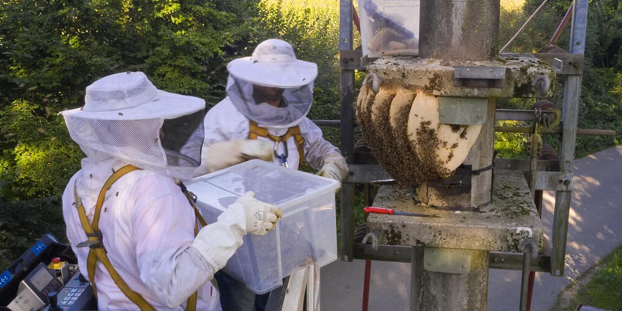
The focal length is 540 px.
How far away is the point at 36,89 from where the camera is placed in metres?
5.79

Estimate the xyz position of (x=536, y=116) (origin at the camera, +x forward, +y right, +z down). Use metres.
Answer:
(2.86, 1.21, -0.21)

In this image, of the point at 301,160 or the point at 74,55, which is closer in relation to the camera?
the point at 301,160

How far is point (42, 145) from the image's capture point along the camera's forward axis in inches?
216

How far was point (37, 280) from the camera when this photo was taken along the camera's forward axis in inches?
97.5

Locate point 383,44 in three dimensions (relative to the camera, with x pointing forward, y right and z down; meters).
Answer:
(3.08, 0.41, -0.63)

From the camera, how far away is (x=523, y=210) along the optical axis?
2.19m

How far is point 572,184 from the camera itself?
3.23 m

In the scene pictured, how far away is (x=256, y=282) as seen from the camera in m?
2.15

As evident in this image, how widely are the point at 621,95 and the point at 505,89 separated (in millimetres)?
14327

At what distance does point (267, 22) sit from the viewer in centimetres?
888

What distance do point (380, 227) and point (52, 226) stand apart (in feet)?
13.2

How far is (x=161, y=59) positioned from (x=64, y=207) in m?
4.94

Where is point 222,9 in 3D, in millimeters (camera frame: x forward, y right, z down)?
(8052, -1302, -2158)

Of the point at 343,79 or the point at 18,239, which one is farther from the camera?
the point at 18,239

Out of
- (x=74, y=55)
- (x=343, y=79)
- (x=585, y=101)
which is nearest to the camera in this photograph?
(x=343, y=79)

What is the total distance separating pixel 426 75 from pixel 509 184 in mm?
897

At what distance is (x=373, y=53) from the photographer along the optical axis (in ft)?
10.1

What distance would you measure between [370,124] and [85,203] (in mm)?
1139

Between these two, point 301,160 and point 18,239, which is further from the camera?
point 18,239

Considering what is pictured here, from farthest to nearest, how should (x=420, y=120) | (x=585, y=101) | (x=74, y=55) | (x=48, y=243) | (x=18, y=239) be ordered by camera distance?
(x=585, y=101) → (x=74, y=55) → (x=18, y=239) → (x=48, y=243) → (x=420, y=120)

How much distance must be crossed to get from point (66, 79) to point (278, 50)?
3.74 metres

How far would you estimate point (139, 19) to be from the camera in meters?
6.96
